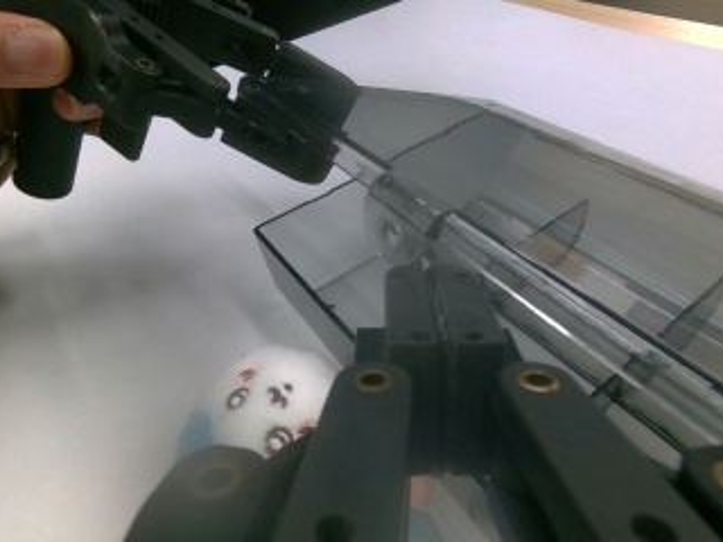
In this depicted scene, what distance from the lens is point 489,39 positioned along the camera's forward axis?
1.346ft

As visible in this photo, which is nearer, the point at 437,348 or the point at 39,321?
the point at 437,348

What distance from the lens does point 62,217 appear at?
0.307m

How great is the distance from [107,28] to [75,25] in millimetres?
10

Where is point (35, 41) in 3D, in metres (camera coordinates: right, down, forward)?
(-0.097, -0.069, 0.150)

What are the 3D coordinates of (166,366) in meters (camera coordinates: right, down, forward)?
(-0.080, 0.040, 0.206)

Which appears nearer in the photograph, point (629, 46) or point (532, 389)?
point (532, 389)

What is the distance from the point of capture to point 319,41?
483 millimetres

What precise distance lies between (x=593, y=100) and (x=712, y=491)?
31.4 centimetres

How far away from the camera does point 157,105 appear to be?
15.6cm

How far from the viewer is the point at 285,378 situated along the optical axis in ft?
0.487

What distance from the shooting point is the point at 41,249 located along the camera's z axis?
28.5cm

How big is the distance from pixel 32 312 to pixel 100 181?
0.394 ft

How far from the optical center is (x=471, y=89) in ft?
1.143

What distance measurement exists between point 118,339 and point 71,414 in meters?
0.037

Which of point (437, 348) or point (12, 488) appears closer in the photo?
point (437, 348)

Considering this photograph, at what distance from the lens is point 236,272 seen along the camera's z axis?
9.56 inches
